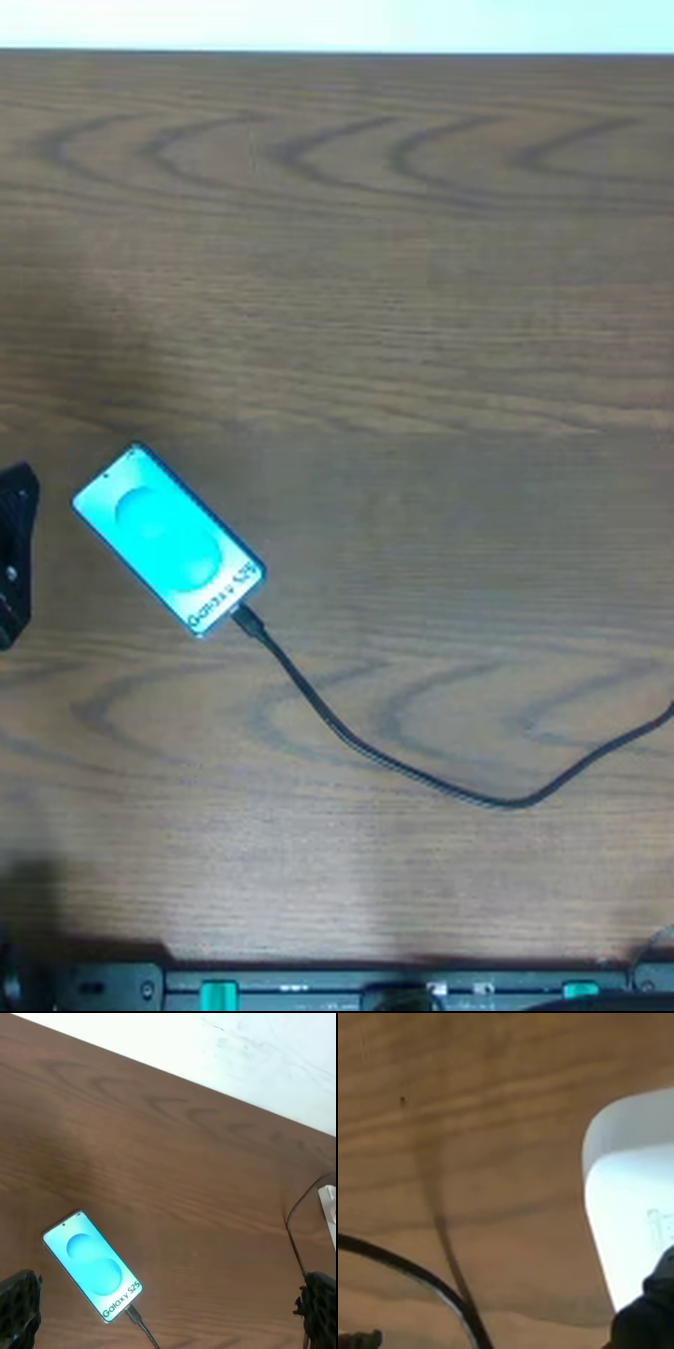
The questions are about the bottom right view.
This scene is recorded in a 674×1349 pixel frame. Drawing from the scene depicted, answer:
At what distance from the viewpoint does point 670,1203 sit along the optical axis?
111mm

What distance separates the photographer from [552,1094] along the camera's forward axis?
0.203m

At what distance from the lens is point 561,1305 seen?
23.0 cm

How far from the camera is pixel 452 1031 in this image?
22.3 centimetres

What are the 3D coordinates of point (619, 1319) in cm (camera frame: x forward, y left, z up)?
(7.3, -1.1, -1.4)

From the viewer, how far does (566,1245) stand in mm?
220

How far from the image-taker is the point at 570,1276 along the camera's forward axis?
0.223 metres

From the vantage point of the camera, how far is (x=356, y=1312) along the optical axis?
1.035 feet

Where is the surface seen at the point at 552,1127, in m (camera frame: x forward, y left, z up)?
(0.207, -0.013, 0.015)

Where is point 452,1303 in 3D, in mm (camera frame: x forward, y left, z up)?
(262, 16, -41)

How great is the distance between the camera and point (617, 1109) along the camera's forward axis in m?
0.122

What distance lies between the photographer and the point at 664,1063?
0.174 m

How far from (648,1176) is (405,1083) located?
14.7 cm
